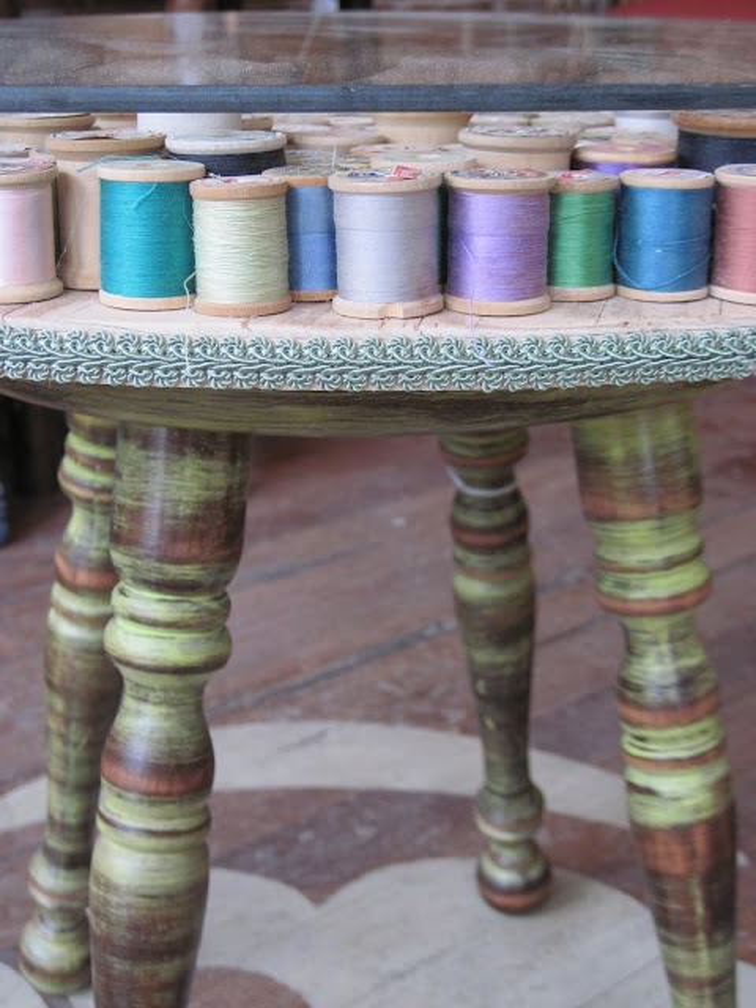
How far is the lavender thread spool at x=498, y=241 from me, looking through this camera? (Unit: inches) Round it. Digits only.
20
Ignore everything else; how wide is the lavender thread spool at x=498, y=241? (Unit: inches) Round it. Digits only.
1
What's the depth to the wooden spool of thread at x=87, y=194? (Unit: inches) Round it. Digits only.
20
